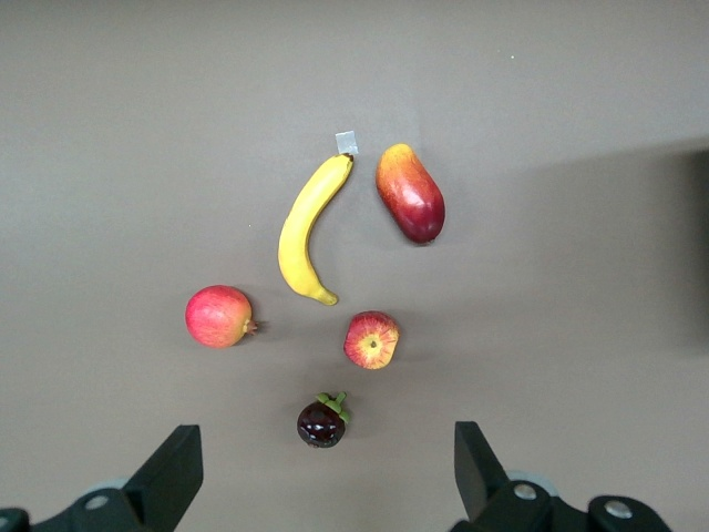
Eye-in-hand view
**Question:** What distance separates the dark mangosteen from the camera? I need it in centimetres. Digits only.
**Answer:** 53.4

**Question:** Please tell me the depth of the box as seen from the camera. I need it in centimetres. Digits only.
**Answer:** Box not visible

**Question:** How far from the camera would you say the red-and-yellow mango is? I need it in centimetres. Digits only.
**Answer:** 48.9

